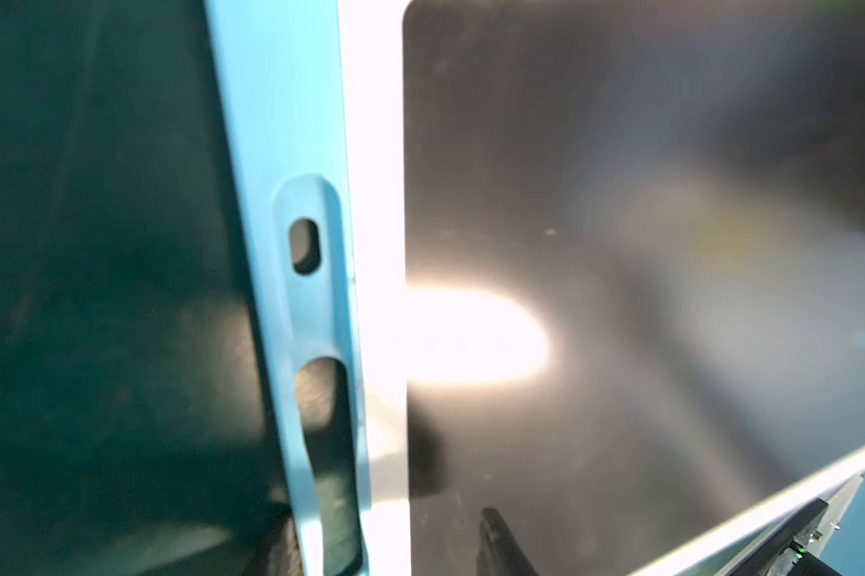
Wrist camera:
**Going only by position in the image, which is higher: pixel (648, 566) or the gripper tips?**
the gripper tips

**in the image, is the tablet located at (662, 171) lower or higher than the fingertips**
higher

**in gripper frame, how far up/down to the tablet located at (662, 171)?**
up 5.8 cm

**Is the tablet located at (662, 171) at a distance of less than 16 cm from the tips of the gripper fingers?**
yes

